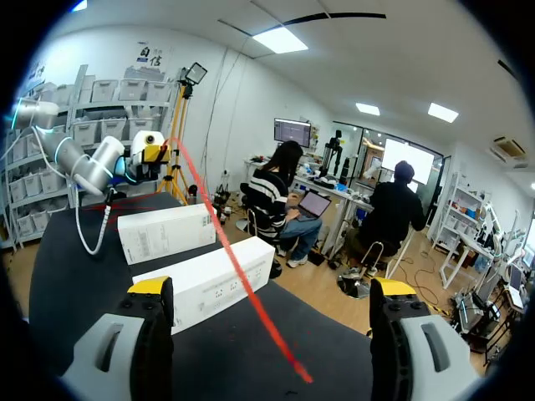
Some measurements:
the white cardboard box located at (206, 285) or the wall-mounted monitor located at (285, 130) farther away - The wall-mounted monitor
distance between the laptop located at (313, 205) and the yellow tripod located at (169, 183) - 1627mm
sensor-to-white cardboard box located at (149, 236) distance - 344mm
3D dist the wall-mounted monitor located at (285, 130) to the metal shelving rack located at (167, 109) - 1680mm
